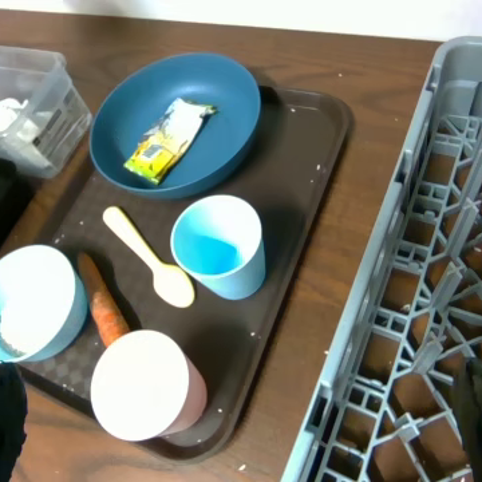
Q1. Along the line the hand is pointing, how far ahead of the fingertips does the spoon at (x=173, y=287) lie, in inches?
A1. 11.9in.

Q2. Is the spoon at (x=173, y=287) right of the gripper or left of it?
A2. Left.

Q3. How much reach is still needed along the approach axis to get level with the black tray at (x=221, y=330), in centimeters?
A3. 26.3cm.

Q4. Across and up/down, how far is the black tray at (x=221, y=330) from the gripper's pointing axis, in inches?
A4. 0.4in to the left, 6.9in down.

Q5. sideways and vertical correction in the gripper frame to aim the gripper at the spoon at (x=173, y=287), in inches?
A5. 2.3in to the left, 6.0in down.

